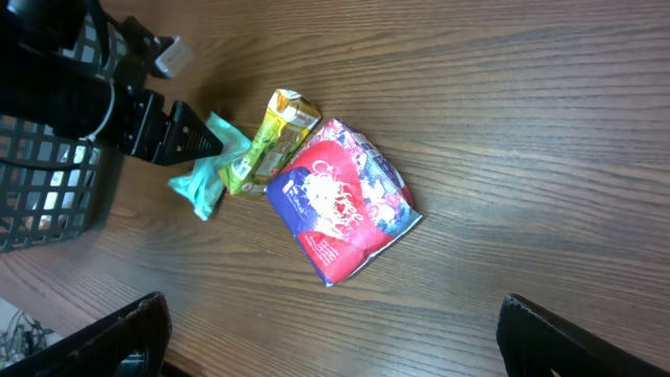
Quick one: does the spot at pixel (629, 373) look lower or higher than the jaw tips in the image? The spot at pixel (629, 373) is lower in the image.
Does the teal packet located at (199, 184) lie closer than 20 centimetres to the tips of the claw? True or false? false
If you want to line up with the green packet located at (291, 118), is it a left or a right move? Should be left.
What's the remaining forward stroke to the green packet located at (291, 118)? 0.305 metres ahead.
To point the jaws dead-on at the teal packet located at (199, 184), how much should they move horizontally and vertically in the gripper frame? Move the gripper 0.178 metres left and 0.113 metres down.
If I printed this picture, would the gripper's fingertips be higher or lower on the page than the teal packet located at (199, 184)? The gripper's fingertips are lower in the picture.
